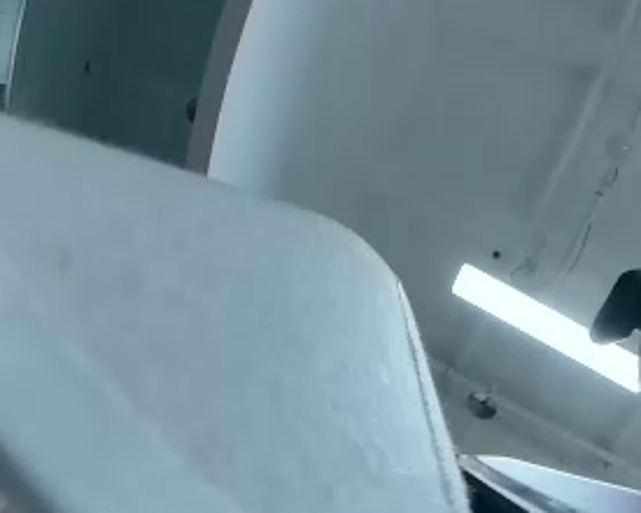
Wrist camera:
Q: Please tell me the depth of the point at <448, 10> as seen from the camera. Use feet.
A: 6.9 ft from the camera.
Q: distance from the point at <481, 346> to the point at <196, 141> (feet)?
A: The distance is about 7.2 ft.
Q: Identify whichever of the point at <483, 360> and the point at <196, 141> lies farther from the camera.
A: It's the point at <483, 360>.
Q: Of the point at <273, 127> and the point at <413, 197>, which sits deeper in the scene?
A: The point at <413, 197>, it's more distant.
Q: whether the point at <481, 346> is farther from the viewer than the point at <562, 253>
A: Yes
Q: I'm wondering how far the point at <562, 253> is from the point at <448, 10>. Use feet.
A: 6.2 ft or so.
